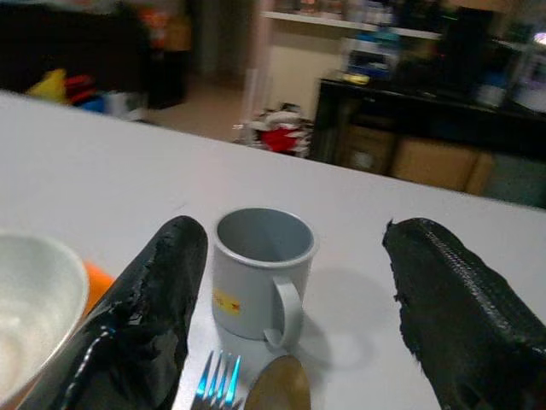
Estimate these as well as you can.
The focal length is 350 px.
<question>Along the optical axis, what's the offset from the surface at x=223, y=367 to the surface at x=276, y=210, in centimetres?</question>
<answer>5.3 centimeters</answer>
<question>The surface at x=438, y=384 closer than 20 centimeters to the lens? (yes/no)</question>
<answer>yes</answer>
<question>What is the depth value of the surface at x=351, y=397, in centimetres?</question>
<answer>23.3 centimeters</answer>
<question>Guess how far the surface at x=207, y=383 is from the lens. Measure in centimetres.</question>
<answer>22.8 centimeters</answer>
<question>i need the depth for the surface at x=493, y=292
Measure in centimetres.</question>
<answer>6.4 centimeters</answer>
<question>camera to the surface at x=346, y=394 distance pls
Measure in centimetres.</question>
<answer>23.5 centimeters</answer>
